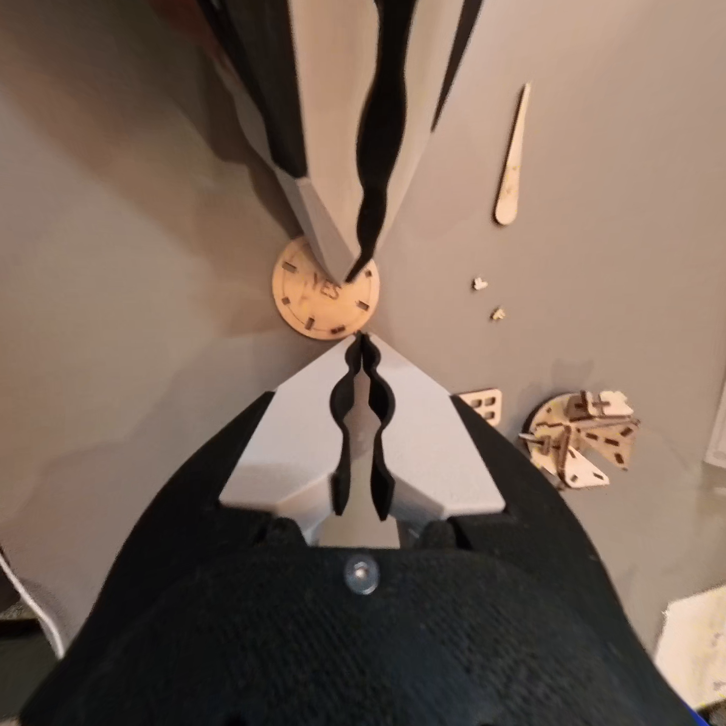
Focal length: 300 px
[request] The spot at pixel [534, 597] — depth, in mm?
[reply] 47mm
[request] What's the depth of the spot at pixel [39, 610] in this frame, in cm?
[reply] 16.5cm
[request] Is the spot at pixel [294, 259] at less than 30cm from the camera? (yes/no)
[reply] yes
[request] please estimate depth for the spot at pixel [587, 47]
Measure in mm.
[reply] 145mm
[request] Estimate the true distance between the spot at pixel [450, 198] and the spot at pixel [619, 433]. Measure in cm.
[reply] 17.1cm
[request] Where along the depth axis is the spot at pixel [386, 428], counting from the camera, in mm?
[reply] 83mm
